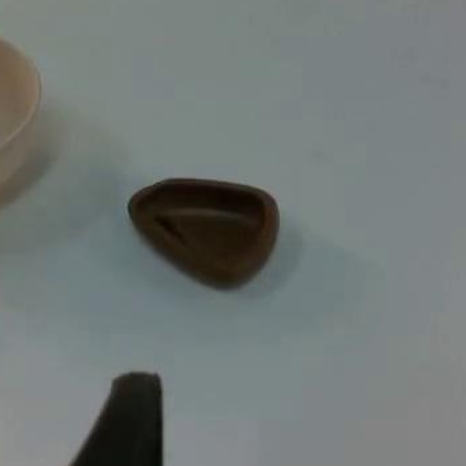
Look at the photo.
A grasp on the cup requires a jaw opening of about 6 centimeters.
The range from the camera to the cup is 51 centimeters.
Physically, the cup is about 9 centimeters in length.
